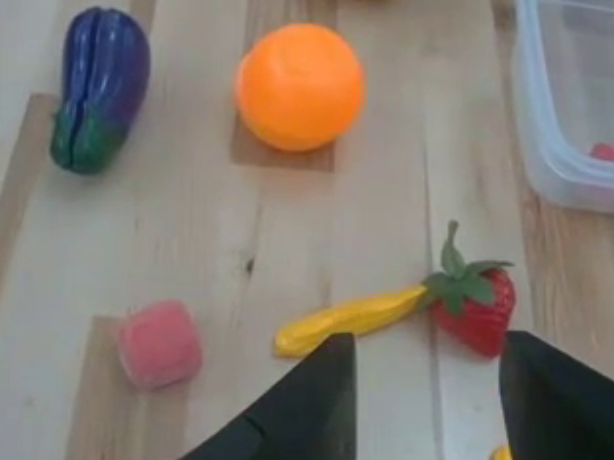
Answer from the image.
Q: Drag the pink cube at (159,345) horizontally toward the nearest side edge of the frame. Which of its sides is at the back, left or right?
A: Right
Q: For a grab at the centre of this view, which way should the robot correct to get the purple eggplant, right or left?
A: Left
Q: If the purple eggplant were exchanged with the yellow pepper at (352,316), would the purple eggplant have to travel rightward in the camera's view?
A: Yes
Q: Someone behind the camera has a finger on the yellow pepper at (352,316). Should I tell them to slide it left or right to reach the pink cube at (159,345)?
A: Left
